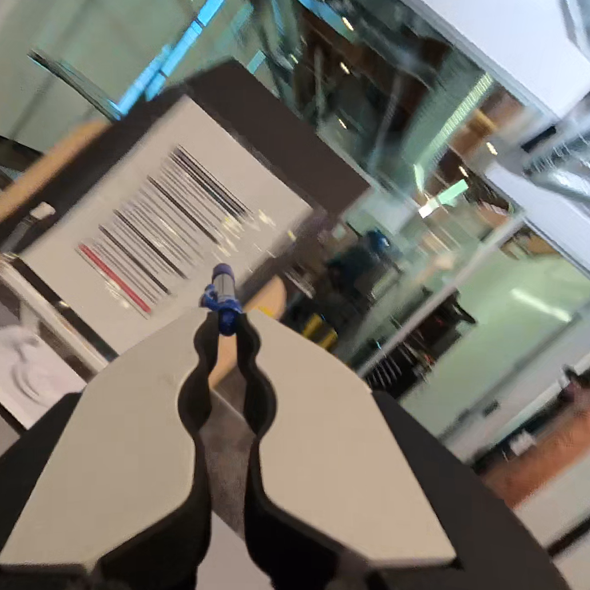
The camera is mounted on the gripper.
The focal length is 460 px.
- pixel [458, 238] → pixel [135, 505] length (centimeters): 509.1
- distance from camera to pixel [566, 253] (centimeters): 398.7
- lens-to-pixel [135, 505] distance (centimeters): 6.6
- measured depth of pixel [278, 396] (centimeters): 9.3
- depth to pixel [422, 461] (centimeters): 8.1
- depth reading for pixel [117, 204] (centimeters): 54.1
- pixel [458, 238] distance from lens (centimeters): 488.8
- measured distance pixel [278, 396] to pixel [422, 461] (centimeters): 2.9
